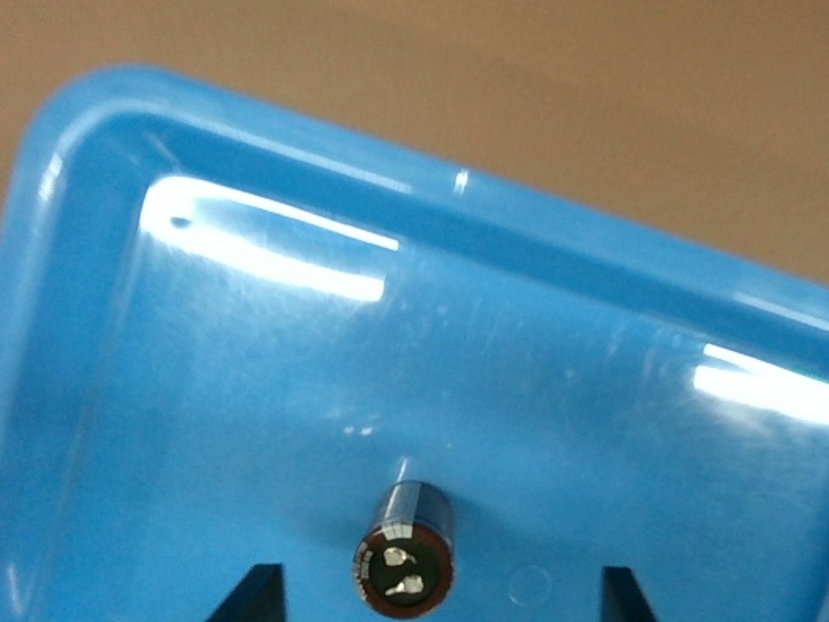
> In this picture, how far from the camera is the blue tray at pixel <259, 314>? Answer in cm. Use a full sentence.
The blue tray at pixel <259, 314> lies at roughly 21.8 cm from the camera.
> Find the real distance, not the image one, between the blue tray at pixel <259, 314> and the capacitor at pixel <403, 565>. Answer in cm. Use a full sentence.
The distance separating the blue tray at pixel <259, 314> and the capacitor at pixel <403, 565> is roughly 10.3 cm.
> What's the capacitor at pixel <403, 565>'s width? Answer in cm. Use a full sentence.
Measured across, the capacitor at pixel <403, 565> comes to 2.8 cm.
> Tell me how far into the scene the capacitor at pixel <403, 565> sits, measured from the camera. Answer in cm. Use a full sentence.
In this image, the depth of the capacitor at pixel <403, 565> is roughly 18.1 cm.
